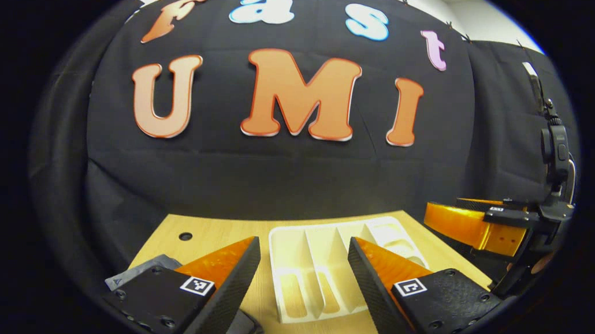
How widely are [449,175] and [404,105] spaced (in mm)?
521

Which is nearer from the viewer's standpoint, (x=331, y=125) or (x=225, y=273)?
(x=225, y=273)

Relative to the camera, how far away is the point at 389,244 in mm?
375

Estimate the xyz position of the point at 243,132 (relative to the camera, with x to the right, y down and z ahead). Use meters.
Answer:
(-0.171, -0.122, 0.558)

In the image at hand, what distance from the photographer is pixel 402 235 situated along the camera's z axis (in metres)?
0.389

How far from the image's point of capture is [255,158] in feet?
1.974

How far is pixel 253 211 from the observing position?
692 millimetres

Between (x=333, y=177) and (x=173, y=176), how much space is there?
2.025ft

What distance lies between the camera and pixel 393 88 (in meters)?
0.550

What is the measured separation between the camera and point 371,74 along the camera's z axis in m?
0.531

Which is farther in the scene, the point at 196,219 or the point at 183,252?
the point at 196,219

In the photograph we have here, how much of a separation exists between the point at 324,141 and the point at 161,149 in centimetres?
59.9

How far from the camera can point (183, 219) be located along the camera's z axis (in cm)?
66.2

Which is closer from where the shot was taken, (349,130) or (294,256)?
(294,256)

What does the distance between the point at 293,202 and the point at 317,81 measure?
0.502 m

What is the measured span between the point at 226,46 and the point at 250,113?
28.6 centimetres

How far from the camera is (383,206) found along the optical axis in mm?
754

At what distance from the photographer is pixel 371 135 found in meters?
0.619

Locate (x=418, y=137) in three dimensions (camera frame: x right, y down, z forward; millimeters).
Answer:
(498, -138, 637)

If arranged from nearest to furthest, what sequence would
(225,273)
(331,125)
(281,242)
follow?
1. (225,273)
2. (281,242)
3. (331,125)

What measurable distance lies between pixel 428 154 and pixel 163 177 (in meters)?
1.125

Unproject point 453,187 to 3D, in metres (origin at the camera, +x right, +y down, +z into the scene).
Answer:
(0.857, 0.128, 0.744)

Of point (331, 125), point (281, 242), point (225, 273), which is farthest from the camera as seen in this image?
point (331, 125)
